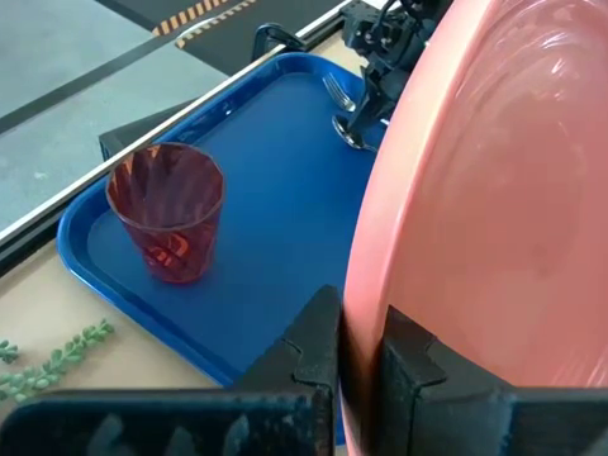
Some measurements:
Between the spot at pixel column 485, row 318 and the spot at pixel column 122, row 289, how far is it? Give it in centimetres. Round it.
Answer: 35 centimeters.
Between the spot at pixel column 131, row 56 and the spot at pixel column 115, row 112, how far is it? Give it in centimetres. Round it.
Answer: 45 centimeters.
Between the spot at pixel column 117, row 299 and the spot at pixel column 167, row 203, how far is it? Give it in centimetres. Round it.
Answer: 10 centimeters.
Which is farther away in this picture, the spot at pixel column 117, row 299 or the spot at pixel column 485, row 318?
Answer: The spot at pixel column 117, row 299.
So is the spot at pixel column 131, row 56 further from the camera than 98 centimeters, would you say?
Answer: Yes.
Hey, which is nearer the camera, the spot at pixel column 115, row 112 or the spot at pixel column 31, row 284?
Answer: The spot at pixel column 31, row 284.
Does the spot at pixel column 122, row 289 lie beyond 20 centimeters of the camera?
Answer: Yes.
